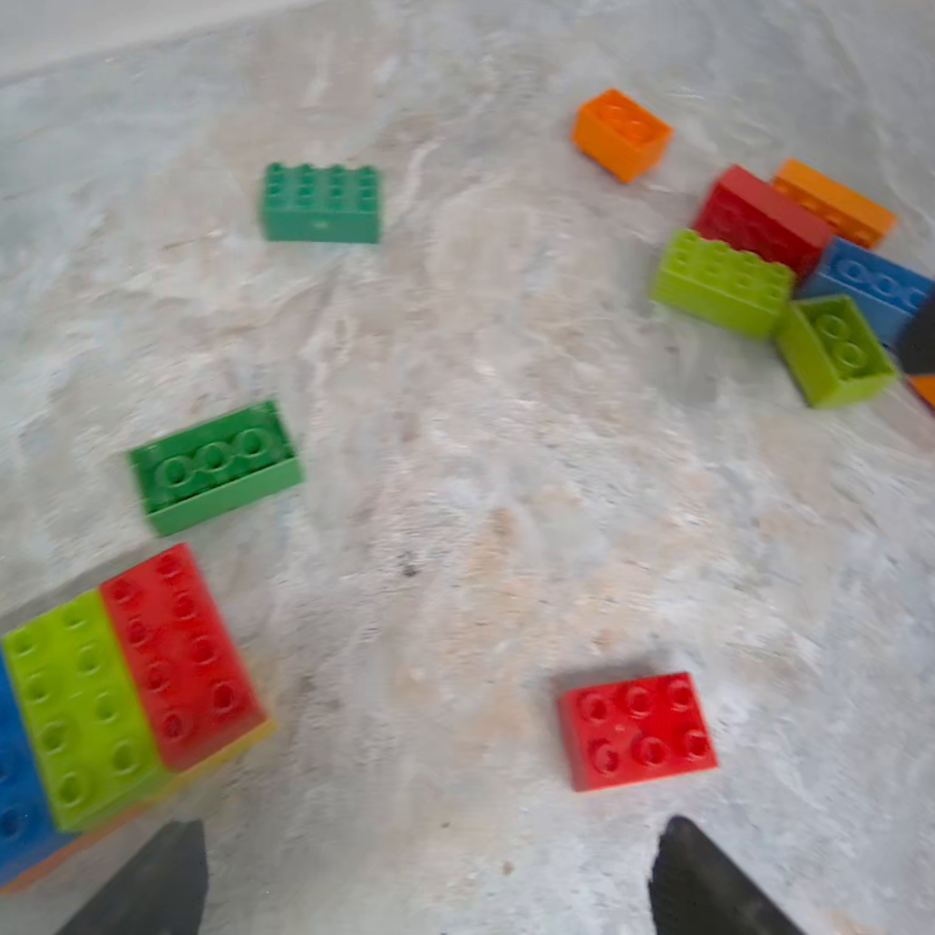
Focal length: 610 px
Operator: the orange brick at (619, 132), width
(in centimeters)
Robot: 5.2 centimeters.
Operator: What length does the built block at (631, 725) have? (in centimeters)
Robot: 4.9 centimeters.
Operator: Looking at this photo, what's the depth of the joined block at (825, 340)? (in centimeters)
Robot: 29.1 centimeters.
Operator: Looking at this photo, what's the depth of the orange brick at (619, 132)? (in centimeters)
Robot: 34.9 centimeters.
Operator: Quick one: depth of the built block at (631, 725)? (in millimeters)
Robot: 213 millimeters.
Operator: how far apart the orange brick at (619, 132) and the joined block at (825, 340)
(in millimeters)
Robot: 160 millimeters.
